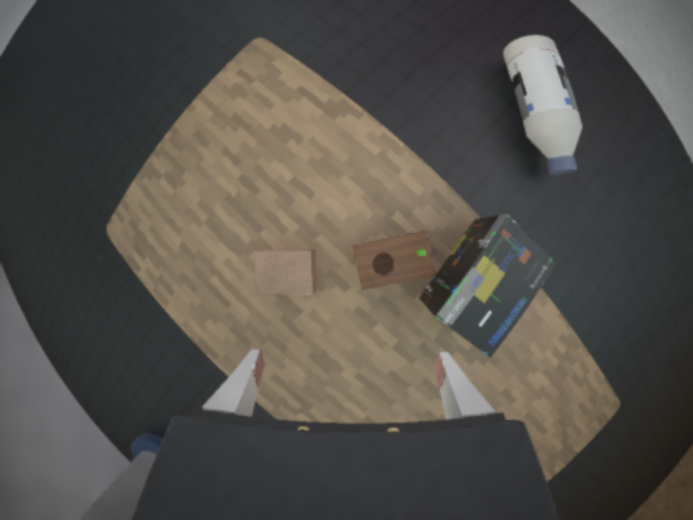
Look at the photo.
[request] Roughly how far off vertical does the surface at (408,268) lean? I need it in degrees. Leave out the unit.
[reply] 90
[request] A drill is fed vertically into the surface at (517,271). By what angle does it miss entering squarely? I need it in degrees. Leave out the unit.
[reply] 0
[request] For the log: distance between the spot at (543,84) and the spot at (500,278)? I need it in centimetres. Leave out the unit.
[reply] 19
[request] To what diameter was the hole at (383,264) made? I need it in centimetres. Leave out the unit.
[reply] 2
